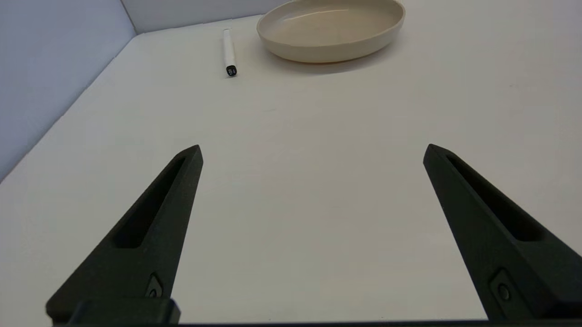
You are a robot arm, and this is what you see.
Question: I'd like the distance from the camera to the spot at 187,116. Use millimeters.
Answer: 343 mm

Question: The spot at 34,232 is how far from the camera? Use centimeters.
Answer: 24.3 cm

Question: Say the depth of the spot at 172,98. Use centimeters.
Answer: 38.1 cm

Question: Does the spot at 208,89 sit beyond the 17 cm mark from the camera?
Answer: yes

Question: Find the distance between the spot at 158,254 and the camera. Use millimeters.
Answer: 78 mm

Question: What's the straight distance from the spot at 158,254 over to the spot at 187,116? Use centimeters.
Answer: 28.9 cm

